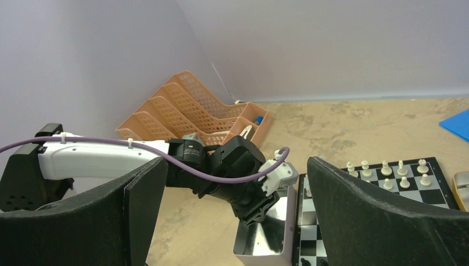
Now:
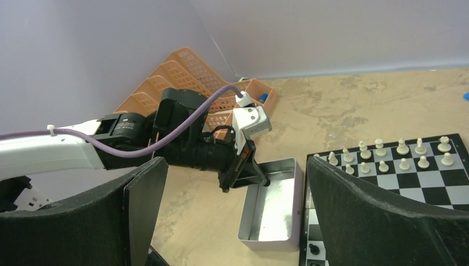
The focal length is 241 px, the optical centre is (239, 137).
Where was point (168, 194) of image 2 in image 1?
[164, 211]
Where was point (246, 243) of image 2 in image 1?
[240, 258]
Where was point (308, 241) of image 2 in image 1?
[300, 256]
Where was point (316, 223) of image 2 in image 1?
[307, 238]
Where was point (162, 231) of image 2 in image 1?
[157, 248]
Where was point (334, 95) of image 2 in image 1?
[324, 119]
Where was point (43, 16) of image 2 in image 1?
[57, 39]
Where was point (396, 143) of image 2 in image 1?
[381, 165]
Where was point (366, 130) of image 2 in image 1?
[354, 152]
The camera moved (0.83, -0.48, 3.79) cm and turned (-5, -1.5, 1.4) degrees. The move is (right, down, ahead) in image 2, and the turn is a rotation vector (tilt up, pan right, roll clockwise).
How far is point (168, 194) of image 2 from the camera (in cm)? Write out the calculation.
Same point in image 1: (164, 211)
Lens distortion: small
Corrected for the turn = (164, 211) rotated by (5, 1.5, -1.4) degrees = (174, 190)
Shift in x = 174 - 168 = 6 px, too small to triangulate
Estimated depth: about 77.4 cm
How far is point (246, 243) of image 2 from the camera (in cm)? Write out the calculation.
Same point in image 1: (240, 258)
Lens distortion: small
Corrected for the turn = (240, 258) rotated by (5, 1.5, -1.4) degrees = (249, 233)
Shift in y = 233 - 243 = -10 px
Pixels from centre = 233 - 137 = 96 px
Depth = (focal length * move down - pixels from centre * move ahead) / shift = (241 * (-0.48) - 96 * 3.79) / (-10) = (-115.68 - 363.84) / (-10) = -479.52 / (-10) = 48.0 cm
